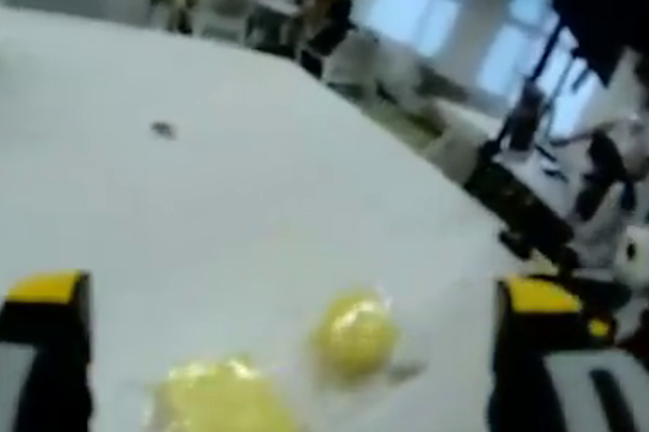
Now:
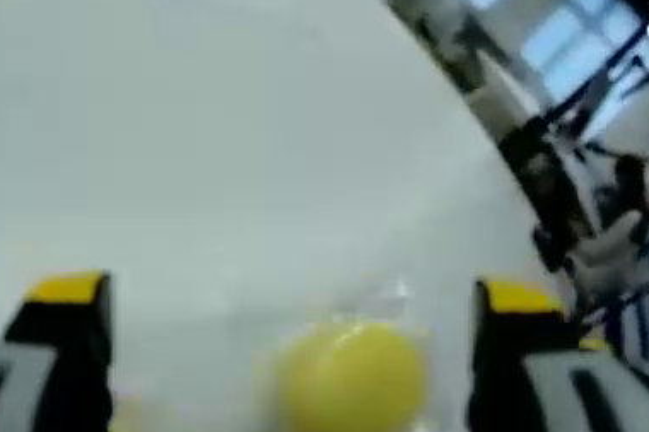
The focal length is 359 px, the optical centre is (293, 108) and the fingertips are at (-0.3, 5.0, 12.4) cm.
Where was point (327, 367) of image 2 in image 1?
[336, 324]
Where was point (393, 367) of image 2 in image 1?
[377, 320]
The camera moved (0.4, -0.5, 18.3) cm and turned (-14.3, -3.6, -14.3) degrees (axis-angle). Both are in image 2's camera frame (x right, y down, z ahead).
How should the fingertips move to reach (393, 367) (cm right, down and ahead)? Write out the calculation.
In image 1: (377, 320)
Lens distortion: too large to triangulate
Estimated depth: about 14.9 cm
Right of the camera: about 5.3 cm
Down from the camera: about 13.8 cm
From the fingertips = (right, down, depth) - fingertips = (5.3, 13.8, 14.9) - (-0.3, 5.0, 12.4) = (5.6, 8.8, 2.5) cm
Between the fingers? no
